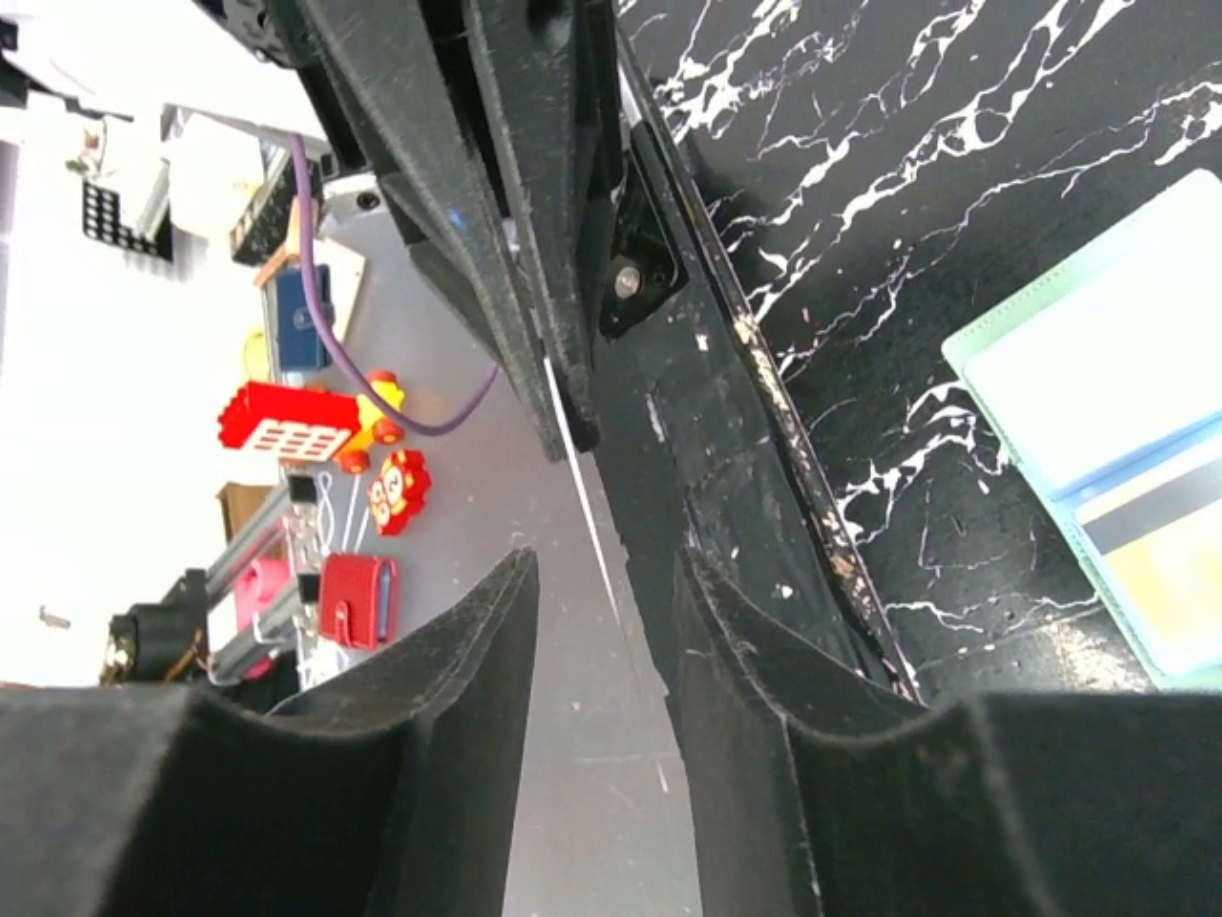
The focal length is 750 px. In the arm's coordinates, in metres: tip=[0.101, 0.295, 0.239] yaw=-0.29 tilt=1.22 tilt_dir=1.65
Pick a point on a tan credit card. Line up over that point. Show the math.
Tan credit card: pixel (1156, 526)
Going straight down, the gripper lands at: (990, 592)
Gap right in the image ≈ 0.060 m
Gap up in the image ≈ 0.021 m
Image right, in the arm's axes = (cos(yaw), sin(yaw)) = (cos(-0.29), sin(-0.29)) = (0.958, -0.286)
Image up, in the arm's axes = (-sin(yaw), cos(yaw)) = (0.286, 0.958)
Move = gap right × image right + gap up × image up = 0.060 × (0.958, -0.286) + 0.021 × (0.286, 0.958) = (0.063, 0.003) m
Target = tip + move = (0.101, 0.295) + (0.063, 0.003) = (0.164, 0.298) m
Length of the move = √(0.063² + 0.003²) = 0.063 m
Lined up before moving (within 0.02 m)? 0.063 ≥ 0.02, so no
